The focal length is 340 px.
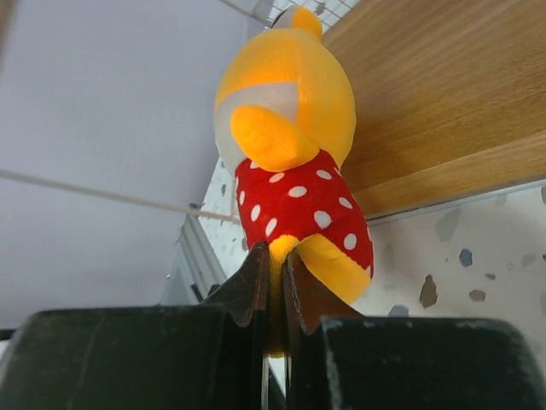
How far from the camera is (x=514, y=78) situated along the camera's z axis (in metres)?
0.17

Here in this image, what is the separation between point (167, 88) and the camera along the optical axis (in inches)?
19.21

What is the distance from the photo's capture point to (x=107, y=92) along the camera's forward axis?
1.500 feet

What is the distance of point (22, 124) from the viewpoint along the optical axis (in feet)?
1.41

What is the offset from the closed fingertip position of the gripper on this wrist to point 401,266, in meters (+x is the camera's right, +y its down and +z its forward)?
(0.081, 0.019, 0.070)

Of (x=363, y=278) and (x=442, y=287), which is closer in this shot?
(x=363, y=278)

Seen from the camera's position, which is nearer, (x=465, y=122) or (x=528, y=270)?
(x=528, y=270)

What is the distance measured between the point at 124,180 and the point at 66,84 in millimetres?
151

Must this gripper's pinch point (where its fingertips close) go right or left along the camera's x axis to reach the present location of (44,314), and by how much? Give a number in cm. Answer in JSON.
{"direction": "left", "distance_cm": 2.3}

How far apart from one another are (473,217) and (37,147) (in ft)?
1.70

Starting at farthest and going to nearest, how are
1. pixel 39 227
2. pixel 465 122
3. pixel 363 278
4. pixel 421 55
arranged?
1. pixel 39 227
2. pixel 421 55
3. pixel 465 122
4. pixel 363 278

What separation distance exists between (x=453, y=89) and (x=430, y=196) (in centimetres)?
6.5

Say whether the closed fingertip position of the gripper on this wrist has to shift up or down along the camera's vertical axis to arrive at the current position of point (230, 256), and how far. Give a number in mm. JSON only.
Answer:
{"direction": "down", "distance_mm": 42}

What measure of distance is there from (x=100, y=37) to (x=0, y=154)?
0.20 metres

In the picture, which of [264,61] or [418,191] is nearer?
[264,61]

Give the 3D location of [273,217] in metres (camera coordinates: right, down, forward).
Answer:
(-0.003, 0.003, 0.136)

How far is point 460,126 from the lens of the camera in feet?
0.62

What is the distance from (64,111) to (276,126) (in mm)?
426

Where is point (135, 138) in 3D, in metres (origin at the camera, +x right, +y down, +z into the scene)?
(-0.216, -0.107, 0.499)

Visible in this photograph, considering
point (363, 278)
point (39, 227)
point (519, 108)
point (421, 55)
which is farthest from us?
point (39, 227)

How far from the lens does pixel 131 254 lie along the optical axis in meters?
0.58

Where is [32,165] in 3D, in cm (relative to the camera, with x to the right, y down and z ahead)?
(-33.9, -6.2, 45.5)

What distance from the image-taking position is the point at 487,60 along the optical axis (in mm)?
181

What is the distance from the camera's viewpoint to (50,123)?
0.44m

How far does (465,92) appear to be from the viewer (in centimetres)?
18.9

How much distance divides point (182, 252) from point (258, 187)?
46.3cm

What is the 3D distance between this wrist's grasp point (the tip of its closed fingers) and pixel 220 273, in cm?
31.3
